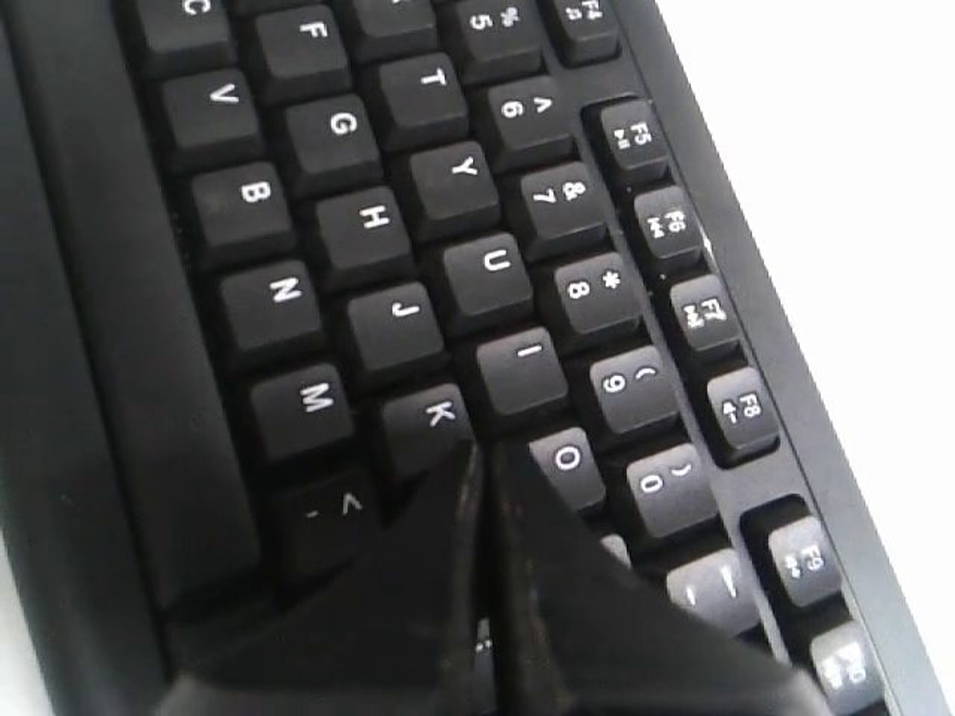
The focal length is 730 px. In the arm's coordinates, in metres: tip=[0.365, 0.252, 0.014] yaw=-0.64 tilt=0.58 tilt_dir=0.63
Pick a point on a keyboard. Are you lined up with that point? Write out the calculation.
Keyboard: pixel (373, 234)
Going straight down, the gripper lands at: (480, 531)
Offset right in the image ≈ -0.020 m
Offset up in the image ≈ 0.051 m
Image right, in the arm's axes = (cos(yaw), sin(yaw)) = (cos(-0.64), sin(-0.64)) = (0.802, -0.597)
Image up, in the arm's axes = (-sin(yaw), cos(yaw)) = (0.597, 0.802)
Move = offset right × image right + offset up × image up = -0.020 × (0.802, -0.597) + 0.051 × (0.597, 0.802) = (0.014, 0.053) m
Target = tip + move = (0.365, 0.252) + (0.014, 0.053) = (0.379, 0.305) m
Distance to move = √(0.014² + 0.053²) = 0.055 m
Lined up (within 0.02 m)? 0.055 ≥ 0.02, so no
